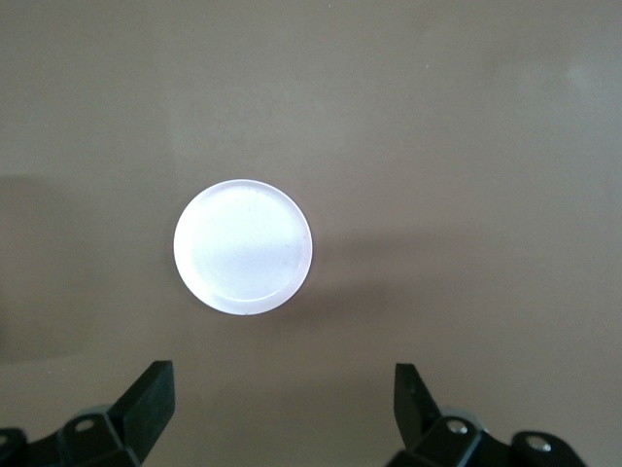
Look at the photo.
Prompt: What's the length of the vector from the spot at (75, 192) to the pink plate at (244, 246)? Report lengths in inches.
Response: 9.4 inches

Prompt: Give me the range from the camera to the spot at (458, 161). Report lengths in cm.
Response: 52.1 centimetres

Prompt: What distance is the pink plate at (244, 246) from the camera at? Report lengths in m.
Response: 0.521 metres

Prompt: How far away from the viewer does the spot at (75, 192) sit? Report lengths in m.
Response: 0.502 metres

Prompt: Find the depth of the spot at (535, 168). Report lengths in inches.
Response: 20.8 inches

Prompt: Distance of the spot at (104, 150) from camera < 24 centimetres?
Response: No

